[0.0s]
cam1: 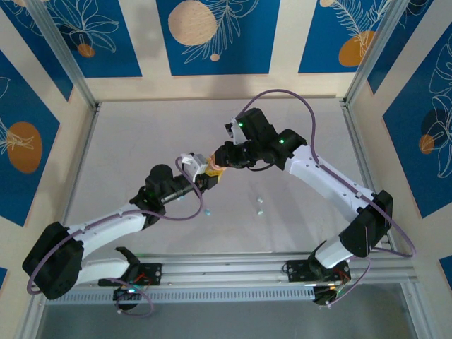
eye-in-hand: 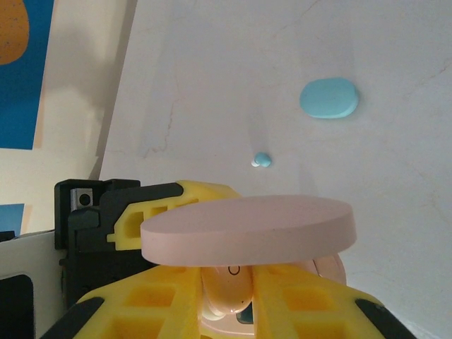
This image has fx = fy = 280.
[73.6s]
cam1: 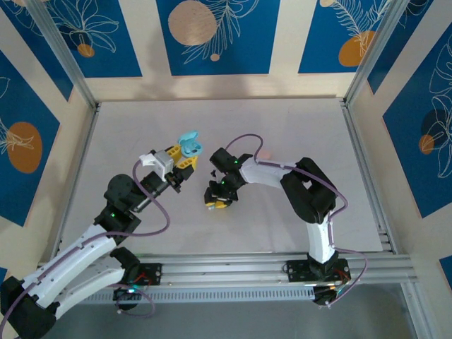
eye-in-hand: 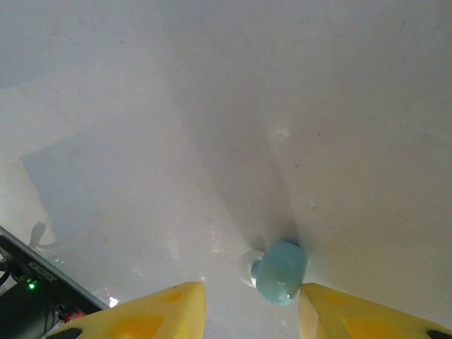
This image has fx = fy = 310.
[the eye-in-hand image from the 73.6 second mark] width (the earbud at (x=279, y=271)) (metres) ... 0.018
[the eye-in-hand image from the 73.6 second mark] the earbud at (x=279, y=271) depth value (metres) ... 0.090
